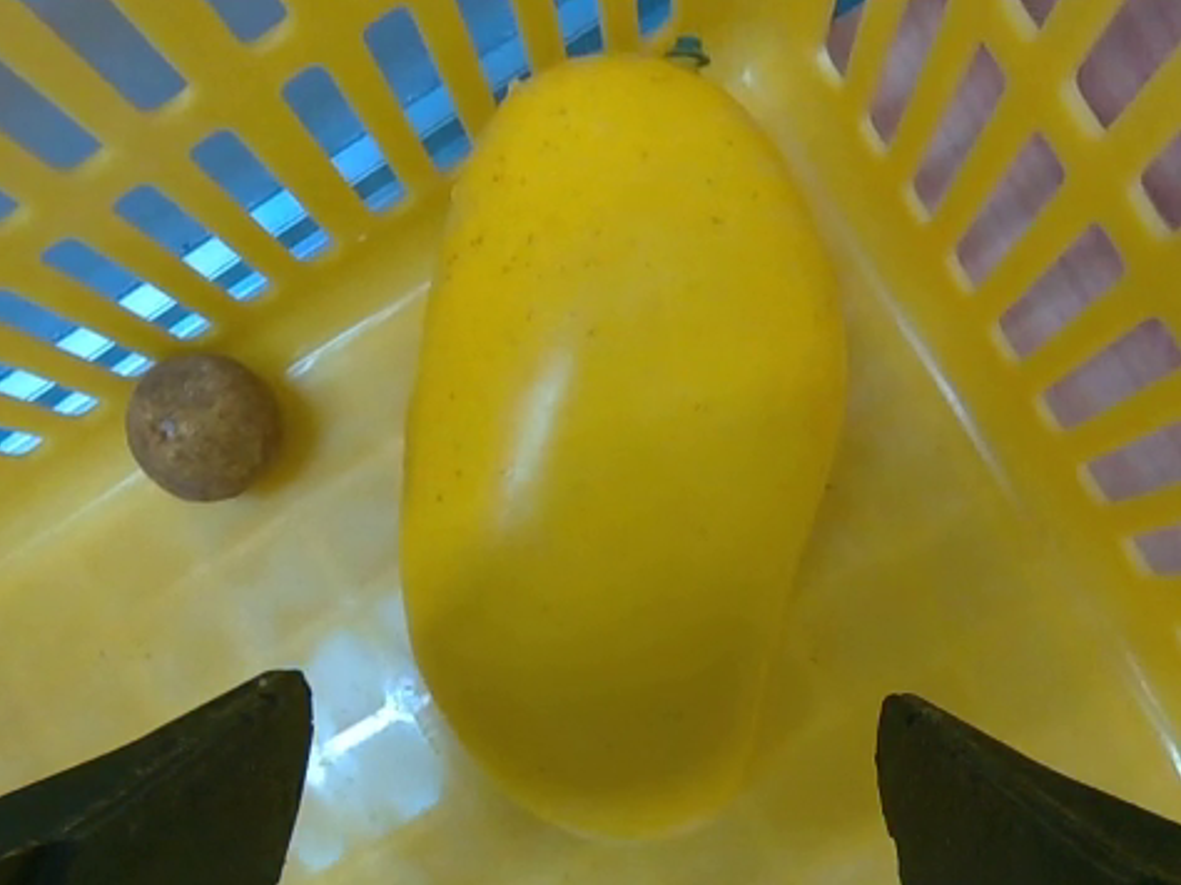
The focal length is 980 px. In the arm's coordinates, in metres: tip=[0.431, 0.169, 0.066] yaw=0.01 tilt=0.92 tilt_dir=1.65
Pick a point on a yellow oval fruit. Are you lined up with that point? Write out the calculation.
Yellow oval fruit: pixel (624, 412)
Where the gripper would land if lowered vertically: (588, 710)
Gap right in the picture: about 0.006 m
Gap up in the picture: about 0.041 m
Picture right, in the arm's axes = (cos(yaw), sin(yaw)) = (cos(0.01), sin(0.01)) = (1.000, 0.010)
Picture up, in the arm's axes = (-sin(yaw), cos(yaw)) = (-0.010, 1.000)
Move = gap right * picture right + gap up * picture up = 0.006 * (1.000, 0.010) + 0.041 * (-0.010, 1.000) = (0.006, 0.041) m
Target = tip + move = (0.431, 0.169) + (0.006, 0.041) = (0.437, 0.210) m
Length of the move = sqrt(0.006^2 + 0.041^2) = 0.041 m
Lined up (within 0.02 m)? 0.041 >= 0.02, so no
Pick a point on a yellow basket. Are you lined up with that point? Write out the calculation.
Yellow basket: pixel (56, 183)
Where the gripper would land if lowered vertically: (588, 710)
Gap right in the picture: about -0.073 m
Gap up in the picture: about 0.072 m
Picture right, in the arm's axes = (cos(yaw), sin(yaw)) = (cos(0.01), sin(0.01)) = (1.000, 0.010)
Picture up, in the arm's axes = (-sin(yaw), cos(yaw)) = (-0.010, 1.000)
Move = gap right * picture right + gap up * picture up = -0.073 * (1.000, 0.010) + 0.072 * (-0.010, 1.000) = (-0.074, 0.071) m
Target = tip + move = (0.431, 0.169) + (-0.074, 0.071) = (0.357, 0.240) m
Length of the move = sqrt((-0.074)^2 + 0.071^2) = 0.103 m
Lined up (within 0.02 m)? 0.103 >= 0.02, so no
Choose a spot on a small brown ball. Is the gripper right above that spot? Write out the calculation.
Small brown ball: pixel (205, 417)
Where the gripper would land if lowered vertically: (588, 710)
Gap right in the picture: about -0.072 m
Gap up in the picture: about 0.049 m
Picture right, in the arm's axes = (cos(yaw), sin(yaw)) = (cos(0.01), sin(0.01)) = (1.000, 0.010)
Picture up, in the arm's axes = (-sin(yaw), cos(yaw)) = (-0.010, 1.000)
Move = gap right * picture right + gap up * picture up = -0.072 * (1.000, 0.010) + 0.049 * (-0.010, 1.000) = (-0.072, 0.048) m
Target = tip + move = (0.431, 0.169) + (-0.072, 0.048) = (0.359, 0.217) m
Length of the move = sqrt((-0.072)^2 + 0.048^2) = 0.087 m
Lined up (within 0.02 m)? 0.087 >= 0.02, so no
